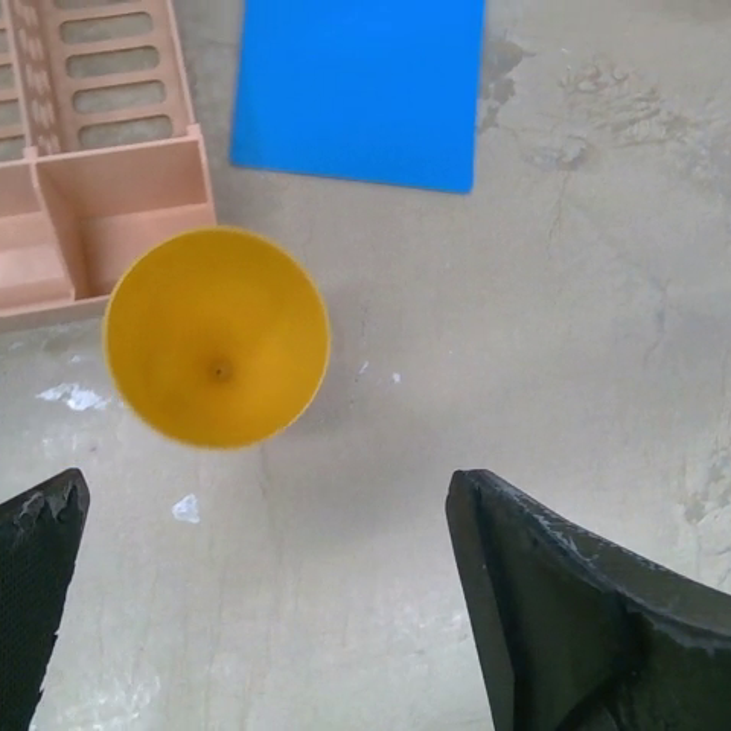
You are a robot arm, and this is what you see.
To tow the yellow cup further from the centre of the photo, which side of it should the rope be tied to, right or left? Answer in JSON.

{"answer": "left"}

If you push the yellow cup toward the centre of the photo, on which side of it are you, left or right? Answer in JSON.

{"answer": "left"}

